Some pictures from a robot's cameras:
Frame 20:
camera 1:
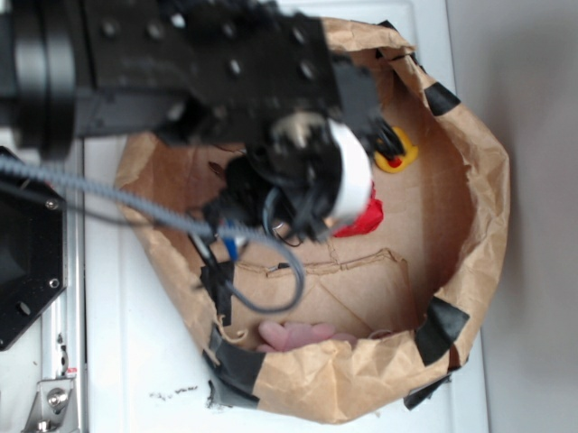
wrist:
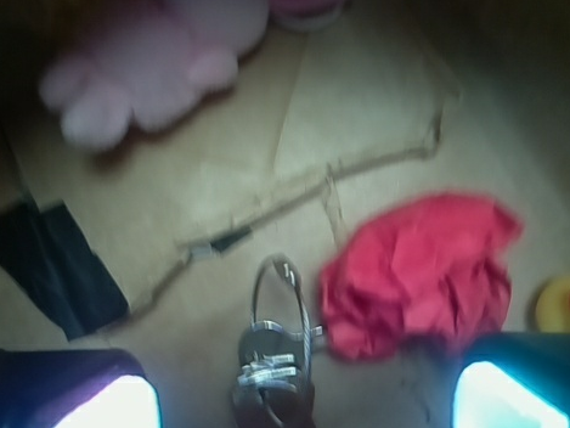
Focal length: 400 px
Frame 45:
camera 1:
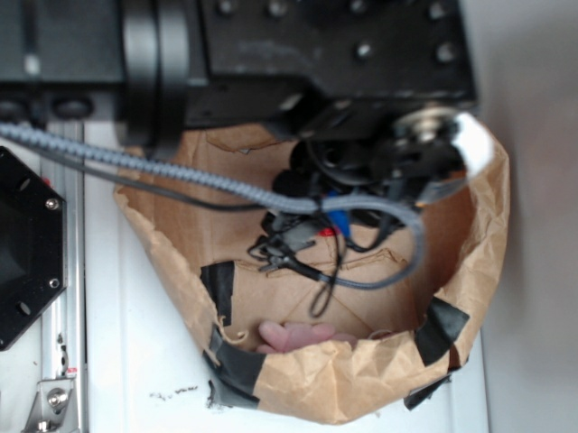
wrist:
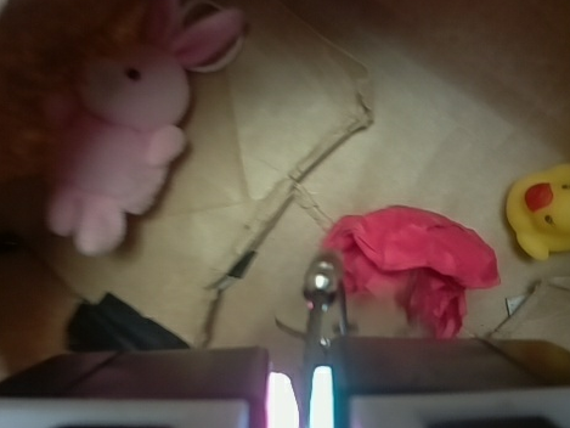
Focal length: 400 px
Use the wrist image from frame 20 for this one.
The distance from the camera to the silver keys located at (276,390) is 12.9 centimetres.
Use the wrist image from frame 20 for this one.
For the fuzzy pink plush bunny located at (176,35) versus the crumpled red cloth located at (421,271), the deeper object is the fuzzy pink plush bunny.
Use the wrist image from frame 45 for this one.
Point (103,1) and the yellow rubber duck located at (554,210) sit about 16.9 centimetres from each other.
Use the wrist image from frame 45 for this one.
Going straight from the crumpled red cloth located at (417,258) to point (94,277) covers 13.2 centimetres.
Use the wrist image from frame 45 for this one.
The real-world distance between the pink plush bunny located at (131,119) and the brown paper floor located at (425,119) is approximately 10.8 centimetres.
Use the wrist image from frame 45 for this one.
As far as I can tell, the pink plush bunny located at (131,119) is 14.1 centimetres from the camera.
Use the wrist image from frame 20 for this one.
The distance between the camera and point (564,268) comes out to 12.9 centimetres.
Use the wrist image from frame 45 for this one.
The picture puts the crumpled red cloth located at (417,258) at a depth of 11.6 centimetres.
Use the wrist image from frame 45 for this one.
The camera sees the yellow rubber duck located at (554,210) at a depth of 12.5 centimetres.
